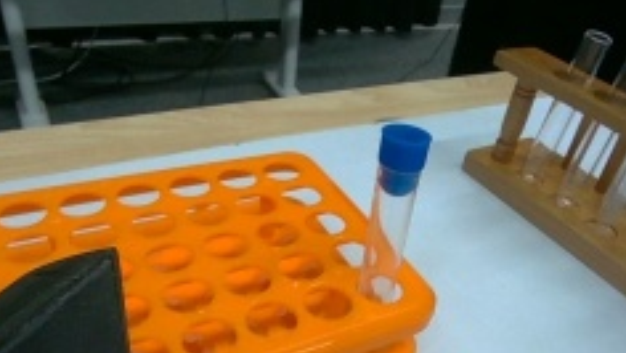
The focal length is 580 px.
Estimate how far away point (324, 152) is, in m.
0.396
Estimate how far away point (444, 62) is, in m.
2.354
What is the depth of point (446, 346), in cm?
27.0
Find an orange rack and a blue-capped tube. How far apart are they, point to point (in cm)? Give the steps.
Orange rack: at (192, 264), depth: about 21.8 cm
Blue-capped tube: at (393, 208), depth: about 19.6 cm
Offset in the image plane: about 7.7 cm
Depth offset = 21.8 - 19.6 = 2.2 cm
Distance = sqrt(offset in the image plane^2 + depth offset^2) = sqrt(7.7^2 + 2.2^2) = 8.0 cm
